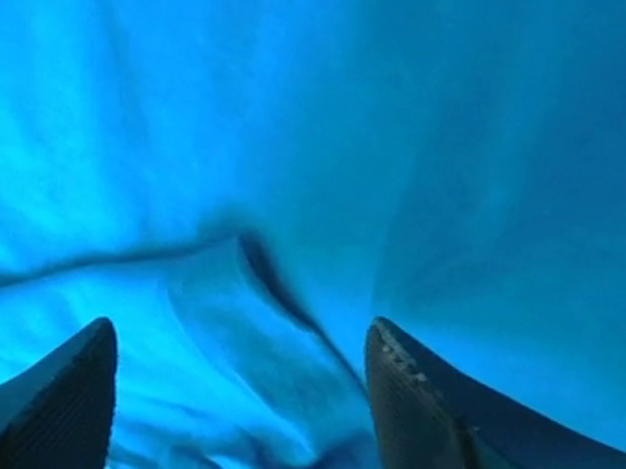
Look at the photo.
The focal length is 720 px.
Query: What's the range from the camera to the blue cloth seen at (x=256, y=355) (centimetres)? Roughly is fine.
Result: 16 centimetres
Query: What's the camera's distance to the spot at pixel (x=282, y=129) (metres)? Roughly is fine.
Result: 0.13 metres
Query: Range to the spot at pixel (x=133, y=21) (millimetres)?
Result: 128 millimetres
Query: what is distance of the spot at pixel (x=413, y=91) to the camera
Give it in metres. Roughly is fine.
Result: 0.12 metres
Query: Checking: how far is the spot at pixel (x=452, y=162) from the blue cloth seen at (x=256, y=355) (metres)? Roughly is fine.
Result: 0.07 metres
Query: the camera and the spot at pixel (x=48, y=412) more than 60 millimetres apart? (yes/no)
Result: Yes
